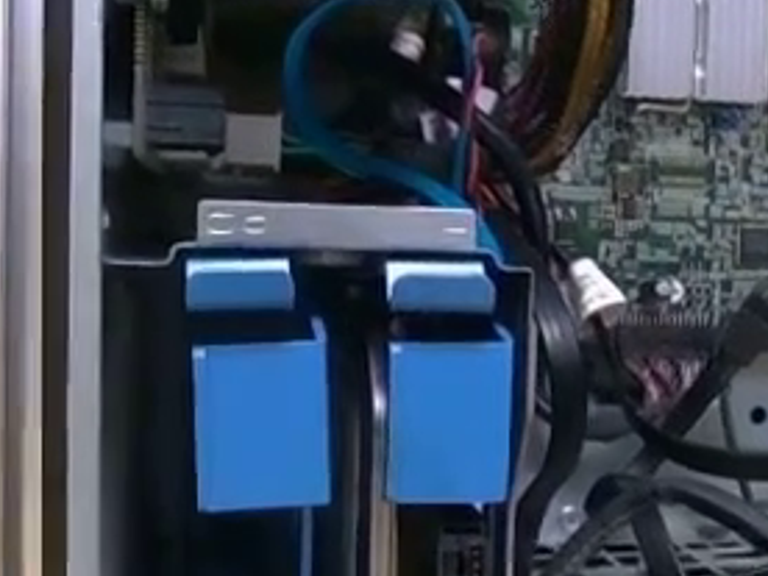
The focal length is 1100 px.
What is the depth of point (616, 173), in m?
0.317
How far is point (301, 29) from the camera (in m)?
0.228
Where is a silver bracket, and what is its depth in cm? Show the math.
Location: (349, 218)
Edge pixels: (199, 222), (474, 231)
Span in pixels = √((474 - 199)² + (231 - 222)²) = 275 px
True span ≈ 4.3 cm
Distance from the camera = focal length · true span / span in pixels = 1100 · 4.3 / 275 = 17.2 cm
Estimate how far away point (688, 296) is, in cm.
32.6
